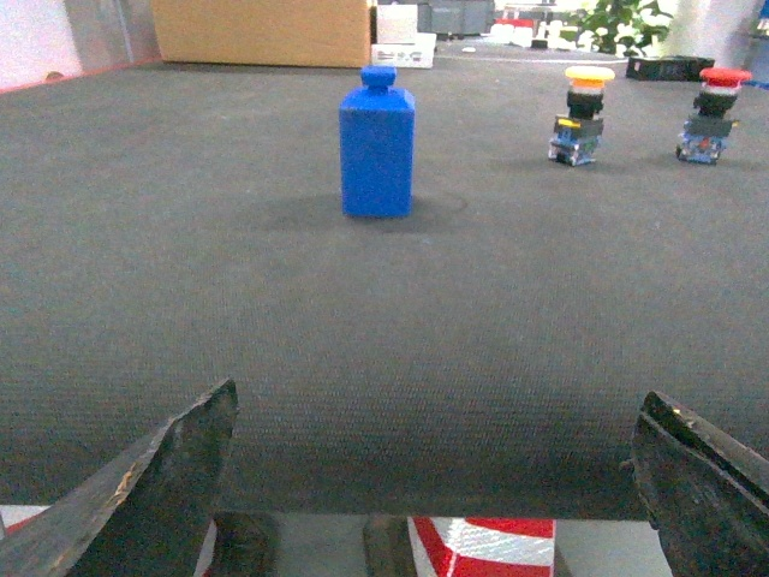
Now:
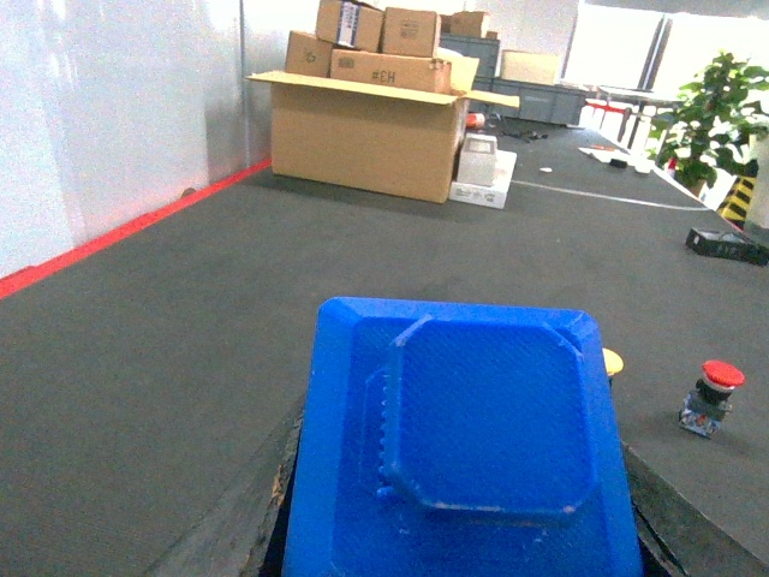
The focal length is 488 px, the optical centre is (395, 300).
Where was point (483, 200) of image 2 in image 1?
[409, 60]
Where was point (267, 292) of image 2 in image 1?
[163, 122]
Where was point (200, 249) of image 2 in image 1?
[70, 104]
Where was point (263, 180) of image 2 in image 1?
[151, 66]
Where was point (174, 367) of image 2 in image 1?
[33, 171]
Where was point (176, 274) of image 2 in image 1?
[36, 118]
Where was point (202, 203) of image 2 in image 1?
[73, 80]
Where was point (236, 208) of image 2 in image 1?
[117, 80]
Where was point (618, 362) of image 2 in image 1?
[607, 68]
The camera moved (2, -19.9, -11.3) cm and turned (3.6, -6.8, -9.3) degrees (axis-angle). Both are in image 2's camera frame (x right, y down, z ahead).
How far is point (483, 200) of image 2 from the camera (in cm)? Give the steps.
Match in image 1: (409, 60)
Lens distortion: small
Without the rotation = (409, 60) rotated by (-3.6, 6.8, 9.3) degrees = (502, 104)
Disparity in y = 104 − 200 = -96 px
Pixels from centre = 104 − 300 = -196 px
Depth = (focal length × move down − pixels from centre × move ahead) / disparity = (488 × (-19.9) − (-196) × (-11.3)) / (-96) = (-9711.2 − 2214.8) / (-96) = -11926 / (-96) = 124.2 cm
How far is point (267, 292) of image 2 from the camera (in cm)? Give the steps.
Match in image 1: (163, 122)
Lens distortion: small
Without the rotation = (163, 122) rotated by (-3.6, 6.8, 9.3) degrees = (261, 135)
Disparity in y = 135 − 292 = -157 px
Pixels from centre = 135 − 300 = -165 px
Depth = (focal length × move down − pixels from centre × move ahead) / disparity = (488 × (-19.9) − (-165) × (-11.3)) / (-157) = (-9711.2 − 1864.5) / (-157) = -11575.7 / (-157) = 73.7 cm
